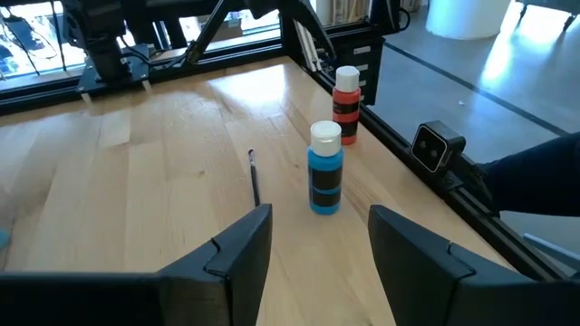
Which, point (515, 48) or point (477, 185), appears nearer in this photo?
point (477, 185)

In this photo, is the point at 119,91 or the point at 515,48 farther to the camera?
the point at 515,48

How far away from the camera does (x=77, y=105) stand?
52.7 cm

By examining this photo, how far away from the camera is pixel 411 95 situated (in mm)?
2066

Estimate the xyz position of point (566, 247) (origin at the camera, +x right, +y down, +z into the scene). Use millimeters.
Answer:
(1040, 311, 1103)

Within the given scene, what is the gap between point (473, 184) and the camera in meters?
0.305

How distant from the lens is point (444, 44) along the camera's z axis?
2.735 metres

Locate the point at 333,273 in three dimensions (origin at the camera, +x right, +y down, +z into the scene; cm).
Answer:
(3.6, 9.7, 26.2)

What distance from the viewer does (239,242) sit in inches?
2.89

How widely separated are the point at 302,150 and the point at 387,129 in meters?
0.129

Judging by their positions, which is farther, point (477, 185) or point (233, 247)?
point (477, 185)

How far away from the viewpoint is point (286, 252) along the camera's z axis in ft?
0.922

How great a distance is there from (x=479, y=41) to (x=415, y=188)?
3141mm

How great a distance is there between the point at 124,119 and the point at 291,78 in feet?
0.991

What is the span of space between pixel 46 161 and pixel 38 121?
13.7 centimetres

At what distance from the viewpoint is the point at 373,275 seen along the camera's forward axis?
0.259 m

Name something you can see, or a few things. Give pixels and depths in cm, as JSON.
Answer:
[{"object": "blue paint bottle", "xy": [325, 169], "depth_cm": 26.9}, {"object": "thin dark paintbrush", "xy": [255, 177], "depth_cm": 35.7}]

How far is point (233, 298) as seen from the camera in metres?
0.062
